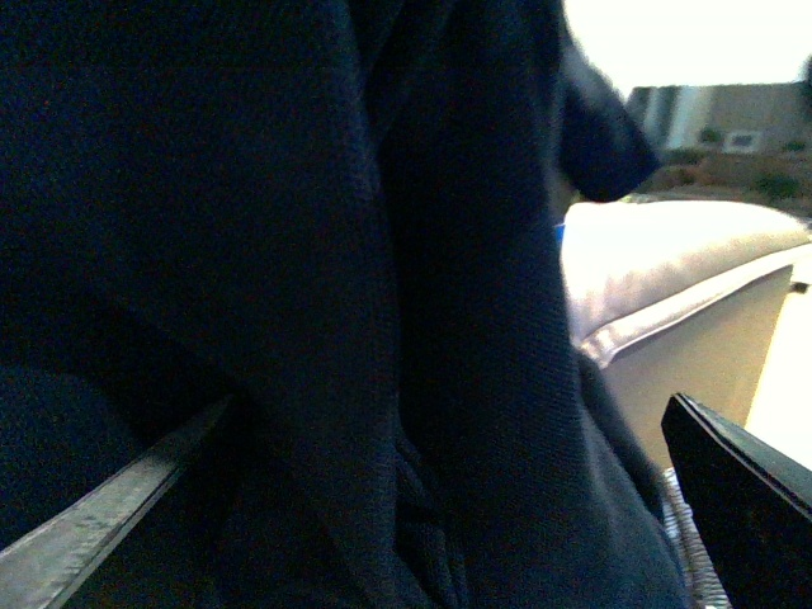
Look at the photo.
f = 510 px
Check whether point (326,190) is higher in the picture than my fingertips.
Yes.
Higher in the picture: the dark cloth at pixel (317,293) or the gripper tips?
The dark cloth at pixel (317,293).
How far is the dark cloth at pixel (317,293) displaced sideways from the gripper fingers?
Left by 2.2 centimetres.
